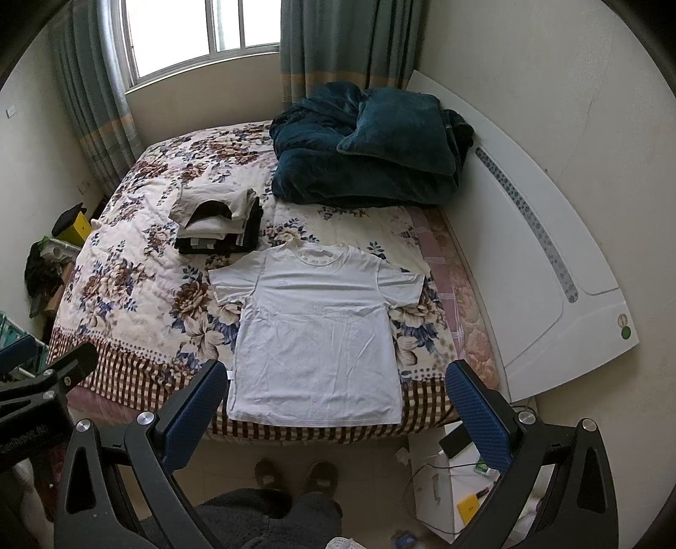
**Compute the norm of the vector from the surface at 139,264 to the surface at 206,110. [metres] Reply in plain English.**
A straight line from the surface at 139,264 to the surface at 206,110 would be 1.435 metres long.

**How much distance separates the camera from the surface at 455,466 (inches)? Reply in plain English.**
The depth of the surface at 455,466 is 22.8 inches.

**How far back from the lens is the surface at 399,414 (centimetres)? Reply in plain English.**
Along the camera's viewing axis, the surface at 399,414 is 65.4 centimetres out.

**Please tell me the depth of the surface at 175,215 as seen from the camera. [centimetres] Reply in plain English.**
Measured from the camera, the surface at 175,215 is 77.3 centimetres away.

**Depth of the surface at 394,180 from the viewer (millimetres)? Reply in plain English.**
The z-distance from the camera to the surface at 394,180 is 899 millimetres.

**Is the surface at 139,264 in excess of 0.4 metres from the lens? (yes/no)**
Yes.

